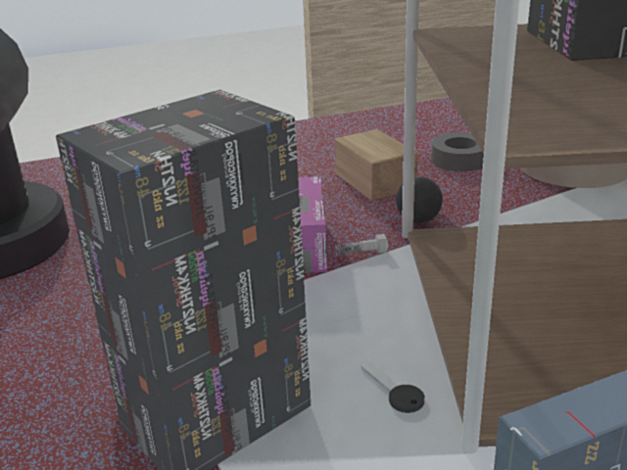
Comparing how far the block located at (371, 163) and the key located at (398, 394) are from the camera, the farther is the block.
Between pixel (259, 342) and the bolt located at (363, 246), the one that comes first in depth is pixel (259, 342).
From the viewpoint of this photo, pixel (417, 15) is 51 cm away.
